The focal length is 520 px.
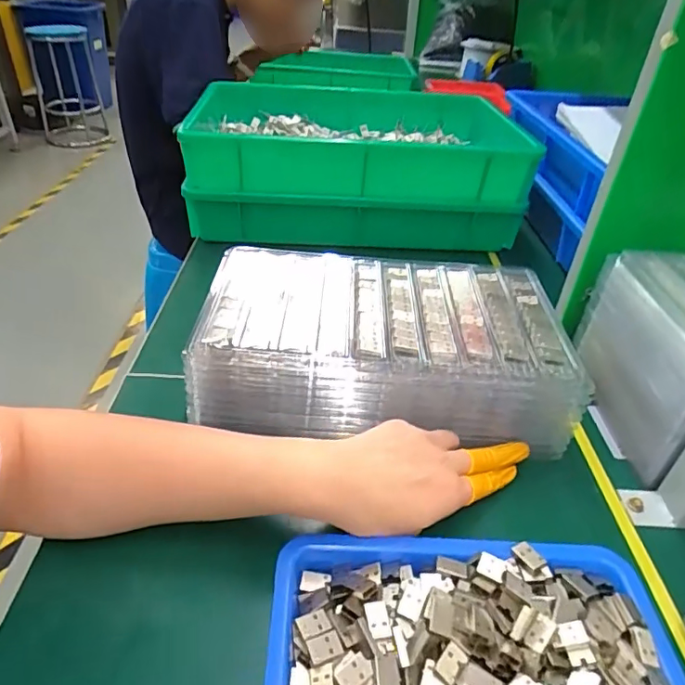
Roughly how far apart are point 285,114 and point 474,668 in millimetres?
785

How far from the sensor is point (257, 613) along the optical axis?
31.2cm

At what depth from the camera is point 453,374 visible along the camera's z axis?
0.390 m

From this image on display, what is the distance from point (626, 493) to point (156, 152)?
42.11 inches

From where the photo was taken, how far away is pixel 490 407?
399 mm

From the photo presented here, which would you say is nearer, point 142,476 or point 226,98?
point 142,476

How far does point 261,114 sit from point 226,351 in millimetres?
567

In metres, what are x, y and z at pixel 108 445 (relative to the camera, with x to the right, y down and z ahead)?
(-0.142, 0.063, 0.317)

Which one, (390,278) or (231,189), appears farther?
(231,189)

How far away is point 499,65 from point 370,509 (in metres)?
1.390

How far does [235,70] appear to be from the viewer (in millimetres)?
1210

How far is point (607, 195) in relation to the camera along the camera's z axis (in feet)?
1.596

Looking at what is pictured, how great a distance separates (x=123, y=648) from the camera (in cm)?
29.7

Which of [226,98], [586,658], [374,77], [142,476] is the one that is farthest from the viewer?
[374,77]

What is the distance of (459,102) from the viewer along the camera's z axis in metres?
0.787

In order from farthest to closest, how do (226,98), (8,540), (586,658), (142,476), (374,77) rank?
(374,77)
(8,540)
(226,98)
(142,476)
(586,658)

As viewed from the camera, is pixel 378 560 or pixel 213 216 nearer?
pixel 378 560

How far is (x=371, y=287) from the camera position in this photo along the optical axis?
463 mm

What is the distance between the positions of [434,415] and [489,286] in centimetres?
14.7

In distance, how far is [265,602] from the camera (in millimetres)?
318

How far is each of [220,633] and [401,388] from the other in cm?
19.4

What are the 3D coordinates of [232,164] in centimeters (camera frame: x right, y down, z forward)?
(-12.9, -20.9, 60.7)

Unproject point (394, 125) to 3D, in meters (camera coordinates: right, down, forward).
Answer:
(0.085, -0.354, 0.846)
